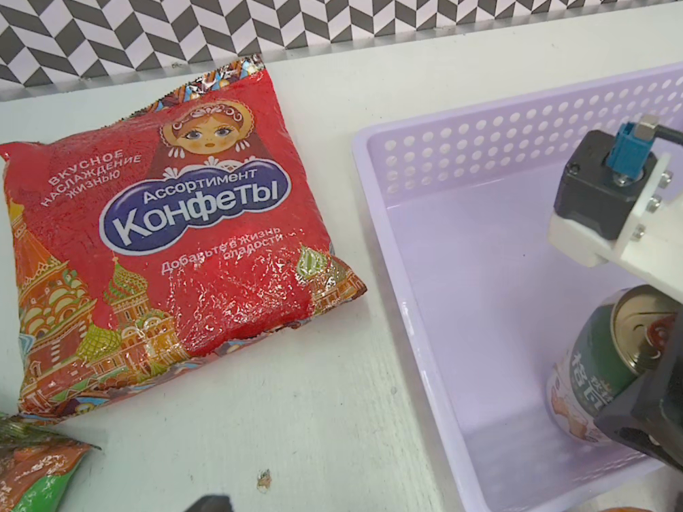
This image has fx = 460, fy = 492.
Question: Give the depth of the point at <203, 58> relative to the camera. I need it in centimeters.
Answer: about 51.3 centimeters

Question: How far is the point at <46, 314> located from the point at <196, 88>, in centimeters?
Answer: about 21.2 centimeters

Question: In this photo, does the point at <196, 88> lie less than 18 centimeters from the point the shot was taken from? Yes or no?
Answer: no

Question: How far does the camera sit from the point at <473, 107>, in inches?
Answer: about 13.3 inches

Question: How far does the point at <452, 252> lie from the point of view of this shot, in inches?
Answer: about 14.6 inches

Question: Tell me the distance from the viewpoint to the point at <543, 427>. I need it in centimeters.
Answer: about 30.0 centimeters

